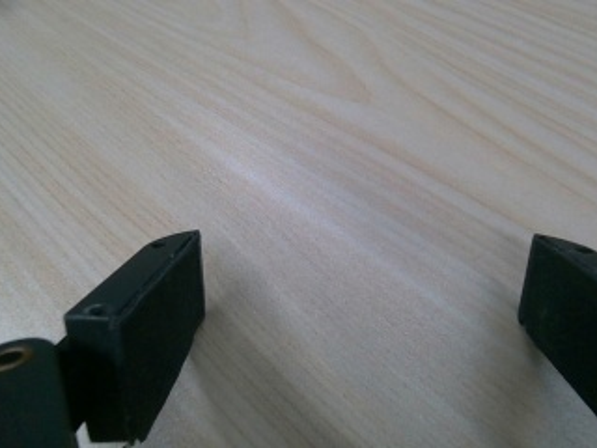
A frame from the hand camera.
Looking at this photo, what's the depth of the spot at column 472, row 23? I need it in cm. I'd say 15.5 cm.
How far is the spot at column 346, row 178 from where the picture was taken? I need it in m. Close to 0.123 m.
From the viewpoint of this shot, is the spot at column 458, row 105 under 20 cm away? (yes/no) Yes.
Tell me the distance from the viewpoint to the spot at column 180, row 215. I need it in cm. The depth is 12.0 cm.
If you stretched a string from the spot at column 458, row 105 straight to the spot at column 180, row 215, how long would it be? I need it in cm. They're about 9.7 cm apart.
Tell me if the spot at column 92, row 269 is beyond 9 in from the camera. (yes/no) No.
